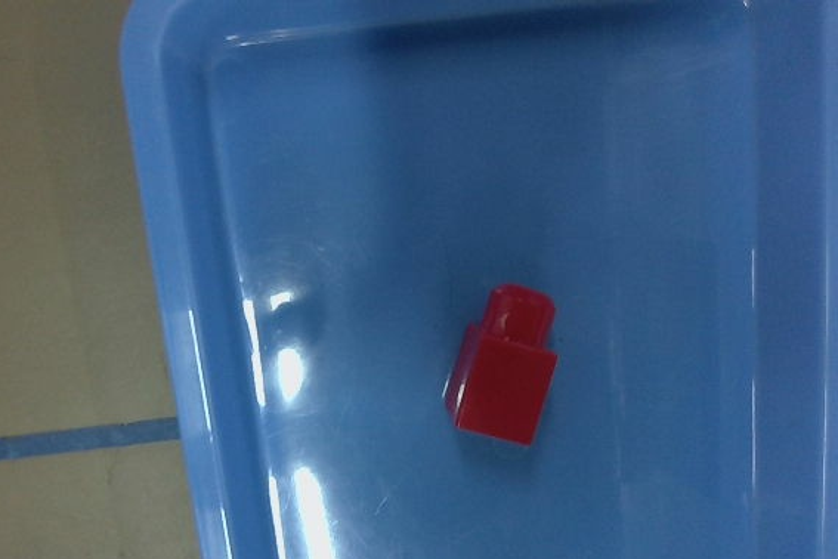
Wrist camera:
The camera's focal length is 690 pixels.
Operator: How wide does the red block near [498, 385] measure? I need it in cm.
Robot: I'd say 3.7 centimeters.
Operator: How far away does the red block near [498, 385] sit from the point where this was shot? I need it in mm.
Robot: About 259 millimeters.
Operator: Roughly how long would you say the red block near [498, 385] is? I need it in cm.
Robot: I'd put the red block near [498, 385] at 5.8 centimeters.
